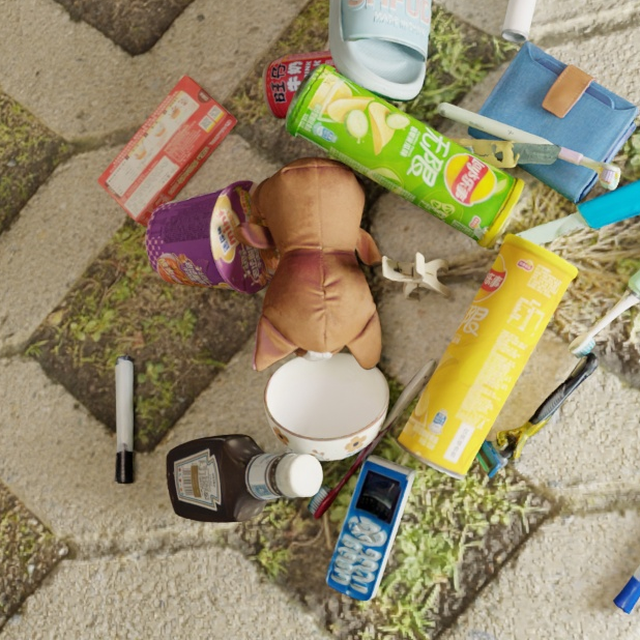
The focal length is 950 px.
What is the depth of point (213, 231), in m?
0.890
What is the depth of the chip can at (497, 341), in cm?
84.3
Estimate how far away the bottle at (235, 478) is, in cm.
86.2
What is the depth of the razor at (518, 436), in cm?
84.3
